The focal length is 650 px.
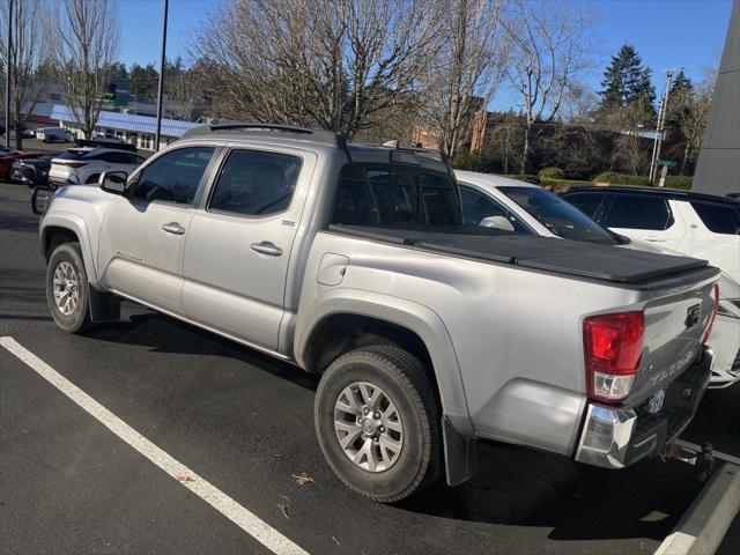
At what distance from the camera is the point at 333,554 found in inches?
118

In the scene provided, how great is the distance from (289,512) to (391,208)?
2083mm

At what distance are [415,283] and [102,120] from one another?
210ft

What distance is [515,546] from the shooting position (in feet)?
10.5

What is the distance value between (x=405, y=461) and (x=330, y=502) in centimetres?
49

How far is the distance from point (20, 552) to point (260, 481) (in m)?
1.20

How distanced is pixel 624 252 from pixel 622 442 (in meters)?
1.46

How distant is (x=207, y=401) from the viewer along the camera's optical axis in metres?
4.62

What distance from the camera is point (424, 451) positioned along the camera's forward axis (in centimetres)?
321

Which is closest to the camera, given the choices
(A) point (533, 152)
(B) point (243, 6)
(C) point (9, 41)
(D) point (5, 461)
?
(D) point (5, 461)

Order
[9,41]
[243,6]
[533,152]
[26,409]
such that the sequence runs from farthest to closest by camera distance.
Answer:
1. [533,152]
2. [9,41]
3. [243,6]
4. [26,409]

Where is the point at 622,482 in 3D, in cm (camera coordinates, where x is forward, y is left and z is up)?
(395, -154, -125)

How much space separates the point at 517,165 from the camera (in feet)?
153

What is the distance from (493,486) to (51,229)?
4512mm

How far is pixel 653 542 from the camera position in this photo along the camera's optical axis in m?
3.30

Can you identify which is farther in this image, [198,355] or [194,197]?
[198,355]

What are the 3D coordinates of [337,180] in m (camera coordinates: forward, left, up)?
(3.94, 0.20, 0.59)

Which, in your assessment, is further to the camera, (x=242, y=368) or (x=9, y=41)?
(x=9, y=41)

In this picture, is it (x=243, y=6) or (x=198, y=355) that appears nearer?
(x=198, y=355)

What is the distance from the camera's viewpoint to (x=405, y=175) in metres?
4.59

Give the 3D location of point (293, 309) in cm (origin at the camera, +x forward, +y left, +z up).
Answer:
(385, 46, -19)

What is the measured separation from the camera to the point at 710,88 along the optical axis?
160 ft

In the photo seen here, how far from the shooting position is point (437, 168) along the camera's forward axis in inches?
192
